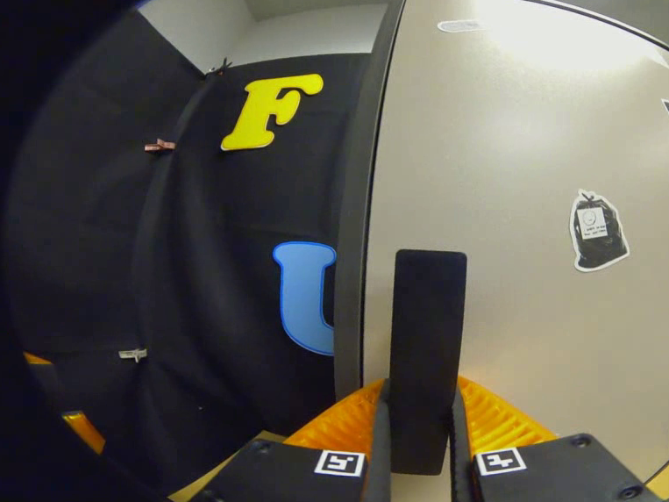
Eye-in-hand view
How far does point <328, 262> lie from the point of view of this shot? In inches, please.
That's 25.0 inches.
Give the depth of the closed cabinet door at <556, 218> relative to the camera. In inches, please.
Close to 4.5 inches.
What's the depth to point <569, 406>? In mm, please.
Looks like 98 millimetres.
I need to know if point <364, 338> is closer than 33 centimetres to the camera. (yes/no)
yes
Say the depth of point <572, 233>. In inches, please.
Looks like 4.4 inches.
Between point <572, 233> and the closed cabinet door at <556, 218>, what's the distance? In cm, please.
Around 1.4 centimetres.
